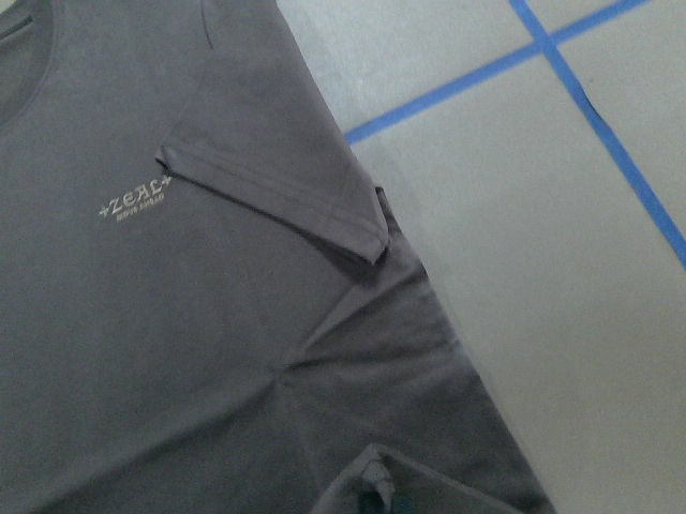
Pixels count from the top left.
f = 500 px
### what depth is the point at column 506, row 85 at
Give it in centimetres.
Around 33.5 cm.

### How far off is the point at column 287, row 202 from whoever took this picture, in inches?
Around 12.5 in.

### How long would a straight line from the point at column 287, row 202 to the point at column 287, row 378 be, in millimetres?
Around 109 mm.

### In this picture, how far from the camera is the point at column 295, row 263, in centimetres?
Around 30.9 cm.

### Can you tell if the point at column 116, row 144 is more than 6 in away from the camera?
Yep.

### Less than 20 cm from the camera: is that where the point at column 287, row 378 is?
Nope.

